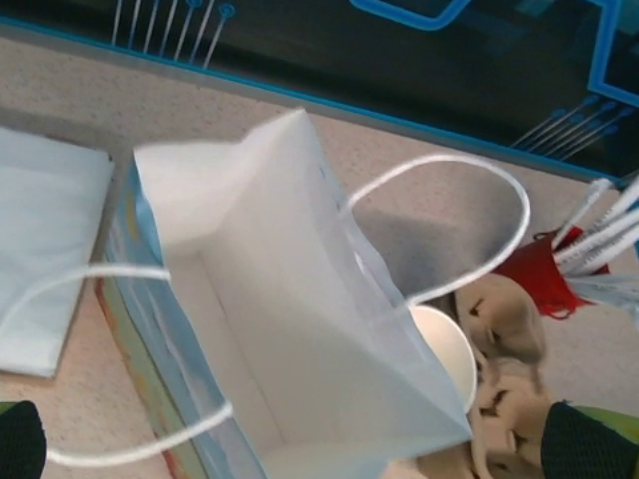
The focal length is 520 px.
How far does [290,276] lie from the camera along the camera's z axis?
14.74 inches

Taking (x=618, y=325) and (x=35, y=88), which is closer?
(x=35, y=88)

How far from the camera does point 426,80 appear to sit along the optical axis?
0.692 meters

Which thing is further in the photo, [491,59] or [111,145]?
[491,59]

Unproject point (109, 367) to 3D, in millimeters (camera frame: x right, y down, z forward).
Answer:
(-190, 116, 456)

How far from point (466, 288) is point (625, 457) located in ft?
1.601

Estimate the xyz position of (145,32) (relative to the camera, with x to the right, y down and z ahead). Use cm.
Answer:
(-20.0, -23.9, 58.3)

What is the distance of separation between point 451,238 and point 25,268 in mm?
514

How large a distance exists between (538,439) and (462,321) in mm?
126

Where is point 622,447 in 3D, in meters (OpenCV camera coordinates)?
(0.042, 0.029, 0.075)

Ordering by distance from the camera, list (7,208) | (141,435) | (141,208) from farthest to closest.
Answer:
(141,435), (7,208), (141,208)

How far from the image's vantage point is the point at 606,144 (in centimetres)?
86.2

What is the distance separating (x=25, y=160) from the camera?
16.88 inches

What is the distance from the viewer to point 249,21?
582 mm

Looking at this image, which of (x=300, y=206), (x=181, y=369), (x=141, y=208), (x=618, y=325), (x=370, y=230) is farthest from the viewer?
(x=618, y=325)

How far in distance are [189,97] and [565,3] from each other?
436 mm

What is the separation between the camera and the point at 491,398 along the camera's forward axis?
0.505m

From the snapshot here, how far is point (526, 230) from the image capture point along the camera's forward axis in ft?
2.555

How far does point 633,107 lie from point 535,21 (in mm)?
264

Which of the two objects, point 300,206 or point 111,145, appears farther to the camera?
point 111,145

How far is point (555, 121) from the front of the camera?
796mm

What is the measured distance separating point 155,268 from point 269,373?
26.3 centimetres

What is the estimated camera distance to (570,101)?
754mm
